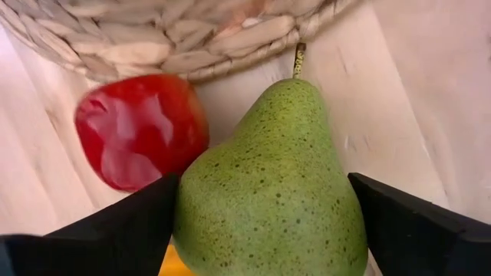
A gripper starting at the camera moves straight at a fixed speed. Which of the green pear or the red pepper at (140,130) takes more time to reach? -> the red pepper
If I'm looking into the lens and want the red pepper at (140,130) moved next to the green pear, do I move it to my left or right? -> left
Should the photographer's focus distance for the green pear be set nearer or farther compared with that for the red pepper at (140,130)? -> nearer
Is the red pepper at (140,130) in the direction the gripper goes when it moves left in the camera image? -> yes
